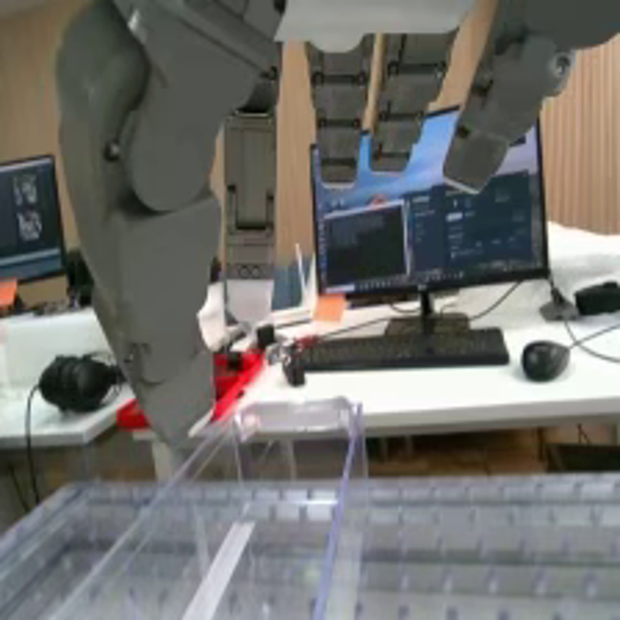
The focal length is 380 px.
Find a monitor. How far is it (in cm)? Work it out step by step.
Location: (411, 231)
Opposite edges: (316, 210), (542, 192)
Size in the image = sqrt((542 - 316)**2 + (210 - 192)**2) = 227 px
Real size ~ 52.5 cm
Distance from the camera = focal length * real size / size in the image = 380 * 52.5 / 227 = 87.9 cm
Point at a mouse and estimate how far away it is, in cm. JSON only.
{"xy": [541, 363], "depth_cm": 58.8}
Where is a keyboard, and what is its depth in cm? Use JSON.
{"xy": [477, 347], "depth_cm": 72.2}
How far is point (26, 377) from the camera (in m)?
1.103
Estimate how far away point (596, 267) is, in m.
0.865
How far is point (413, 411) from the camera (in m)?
0.575
